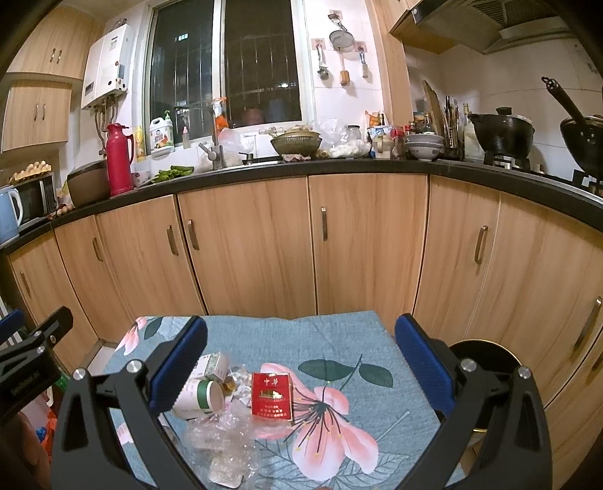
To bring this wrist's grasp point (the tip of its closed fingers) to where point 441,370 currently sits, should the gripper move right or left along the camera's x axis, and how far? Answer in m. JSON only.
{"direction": "right", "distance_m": 0.050}

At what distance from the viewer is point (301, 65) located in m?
1.01

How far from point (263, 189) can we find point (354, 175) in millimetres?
277

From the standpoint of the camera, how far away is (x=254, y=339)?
451 mm

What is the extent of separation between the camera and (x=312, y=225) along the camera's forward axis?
71.6 cm

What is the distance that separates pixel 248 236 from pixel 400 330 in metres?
0.66

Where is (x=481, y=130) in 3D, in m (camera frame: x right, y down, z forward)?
(0.640, -0.429, 0.559)

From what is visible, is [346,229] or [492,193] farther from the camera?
[346,229]

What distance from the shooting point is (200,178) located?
2.071 feet

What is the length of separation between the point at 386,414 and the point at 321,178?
23.95 inches

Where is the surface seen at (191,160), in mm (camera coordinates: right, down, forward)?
(-614, -495, 1107)

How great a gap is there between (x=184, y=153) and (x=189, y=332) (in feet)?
4.32

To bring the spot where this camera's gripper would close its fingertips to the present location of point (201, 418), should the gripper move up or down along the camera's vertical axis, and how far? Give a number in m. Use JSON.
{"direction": "down", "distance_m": 0.213}

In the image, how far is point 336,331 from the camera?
0.45 m

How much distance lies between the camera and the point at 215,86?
1035 millimetres

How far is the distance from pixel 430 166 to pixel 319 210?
1.331 ft

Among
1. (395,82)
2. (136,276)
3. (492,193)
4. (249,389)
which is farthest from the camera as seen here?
(395,82)

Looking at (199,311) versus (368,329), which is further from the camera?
(199,311)

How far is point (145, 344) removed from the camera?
421mm

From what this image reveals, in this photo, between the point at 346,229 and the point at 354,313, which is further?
the point at 346,229

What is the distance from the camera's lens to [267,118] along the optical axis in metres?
1.16

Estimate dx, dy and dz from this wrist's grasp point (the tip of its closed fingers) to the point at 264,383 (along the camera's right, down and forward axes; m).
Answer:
(-0.063, 0.182, 0.203)

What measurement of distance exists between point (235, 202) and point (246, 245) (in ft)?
0.47

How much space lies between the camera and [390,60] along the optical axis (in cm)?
84.8

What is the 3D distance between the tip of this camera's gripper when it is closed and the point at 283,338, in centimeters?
34.5

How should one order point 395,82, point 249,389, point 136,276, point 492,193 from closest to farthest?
point 249,389, point 492,193, point 136,276, point 395,82

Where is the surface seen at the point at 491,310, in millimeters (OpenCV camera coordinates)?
(478, 152, 428)
